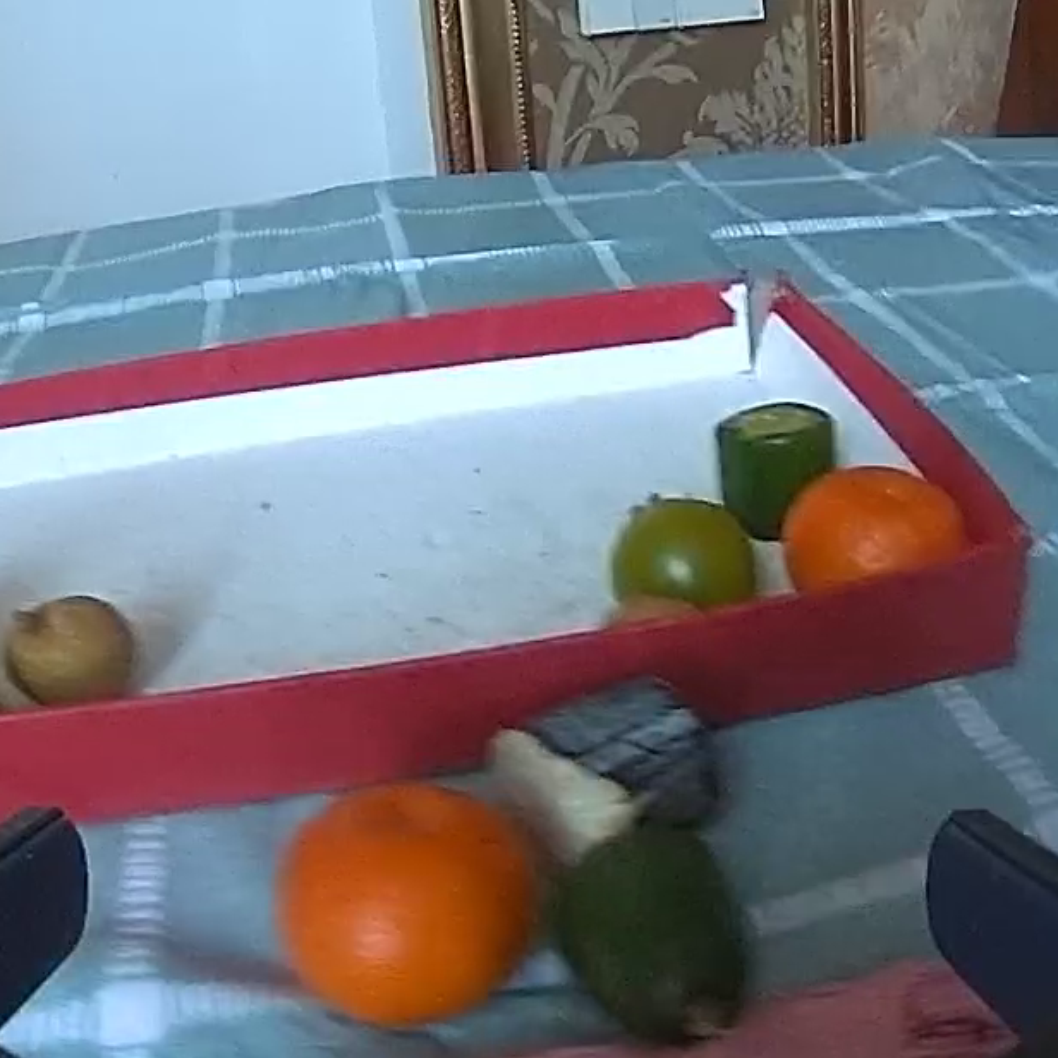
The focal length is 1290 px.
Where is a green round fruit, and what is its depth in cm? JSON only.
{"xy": [681, 547], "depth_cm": 29.1}
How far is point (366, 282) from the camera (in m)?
0.577
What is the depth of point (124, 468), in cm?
40.8
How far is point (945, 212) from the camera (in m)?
0.625
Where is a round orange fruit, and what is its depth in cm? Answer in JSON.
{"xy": [404, 895], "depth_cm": 19.3}
